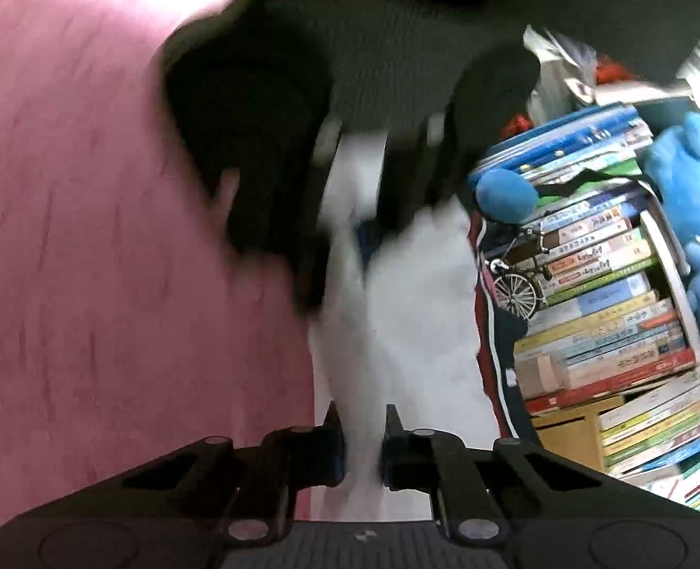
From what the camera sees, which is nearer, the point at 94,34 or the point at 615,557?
the point at 615,557

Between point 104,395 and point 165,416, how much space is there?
0.071 ft

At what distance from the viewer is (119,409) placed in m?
0.097

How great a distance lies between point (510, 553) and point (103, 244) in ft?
0.434

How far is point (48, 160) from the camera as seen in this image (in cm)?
9.6

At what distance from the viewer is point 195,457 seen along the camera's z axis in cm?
7.6

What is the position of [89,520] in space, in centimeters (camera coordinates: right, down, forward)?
(-4.5, 3.8, 4.7)

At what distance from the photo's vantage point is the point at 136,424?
10.0 cm

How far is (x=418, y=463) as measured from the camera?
8.6 centimetres

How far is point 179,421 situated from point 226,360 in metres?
0.030

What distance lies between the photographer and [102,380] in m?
0.096

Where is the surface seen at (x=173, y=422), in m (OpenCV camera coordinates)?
(-0.056, 0.042, 0.109)

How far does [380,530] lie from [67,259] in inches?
4.38

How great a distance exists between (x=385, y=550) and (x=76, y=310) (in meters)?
0.104

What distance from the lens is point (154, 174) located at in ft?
0.429

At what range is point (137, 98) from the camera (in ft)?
0.429

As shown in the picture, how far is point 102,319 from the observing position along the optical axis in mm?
102

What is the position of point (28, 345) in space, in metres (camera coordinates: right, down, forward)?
(-0.088, 0.014, 0.080)

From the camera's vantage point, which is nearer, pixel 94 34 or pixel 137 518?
pixel 137 518
